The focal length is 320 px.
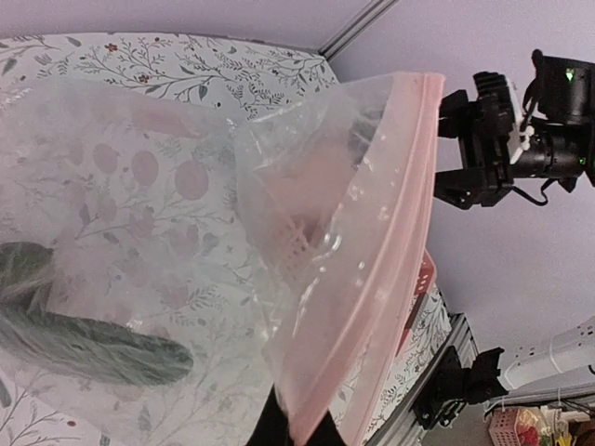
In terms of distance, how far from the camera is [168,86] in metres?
0.394

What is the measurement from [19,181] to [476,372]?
0.706m

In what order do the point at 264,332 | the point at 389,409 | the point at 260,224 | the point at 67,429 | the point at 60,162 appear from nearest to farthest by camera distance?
the point at 67,429
the point at 60,162
the point at 264,332
the point at 260,224
the point at 389,409

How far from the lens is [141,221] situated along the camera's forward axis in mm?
315

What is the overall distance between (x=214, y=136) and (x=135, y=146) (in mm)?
114

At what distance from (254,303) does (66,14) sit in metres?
0.472

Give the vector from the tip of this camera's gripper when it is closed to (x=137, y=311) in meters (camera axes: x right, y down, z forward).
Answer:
(-0.156, 0.040, 0.186)

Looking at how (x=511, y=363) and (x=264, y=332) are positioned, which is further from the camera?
(x=511, y=363)

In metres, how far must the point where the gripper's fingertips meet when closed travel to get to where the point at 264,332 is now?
0.280

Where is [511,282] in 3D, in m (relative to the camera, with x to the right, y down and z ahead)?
(0.480, 0.141, 0.579)

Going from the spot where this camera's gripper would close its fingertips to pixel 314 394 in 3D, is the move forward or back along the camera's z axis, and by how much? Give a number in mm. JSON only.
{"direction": "back", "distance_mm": 17}

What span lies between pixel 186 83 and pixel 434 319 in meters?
0.630

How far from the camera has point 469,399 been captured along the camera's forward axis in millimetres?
440

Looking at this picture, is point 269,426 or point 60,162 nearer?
point 269,426

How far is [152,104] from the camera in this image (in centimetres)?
36.9

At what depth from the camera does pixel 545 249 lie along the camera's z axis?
513 millimetres

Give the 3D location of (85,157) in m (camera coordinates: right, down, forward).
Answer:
(-0.231, -0.068, 0.293)

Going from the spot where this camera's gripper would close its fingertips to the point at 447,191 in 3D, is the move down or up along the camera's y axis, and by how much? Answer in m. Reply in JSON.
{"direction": "up", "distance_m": 0.078}

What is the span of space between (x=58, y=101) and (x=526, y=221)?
80.8 cm

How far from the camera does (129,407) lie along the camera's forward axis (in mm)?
237

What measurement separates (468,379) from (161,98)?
676 mm

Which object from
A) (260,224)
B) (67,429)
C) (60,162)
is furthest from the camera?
(260,224)

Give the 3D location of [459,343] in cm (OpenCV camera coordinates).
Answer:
(38.2, 28.7, 62.7)

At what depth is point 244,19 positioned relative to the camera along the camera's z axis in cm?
50.7

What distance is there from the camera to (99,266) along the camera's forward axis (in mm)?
271

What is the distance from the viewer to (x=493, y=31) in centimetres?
46.8

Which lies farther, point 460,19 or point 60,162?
point 460,19
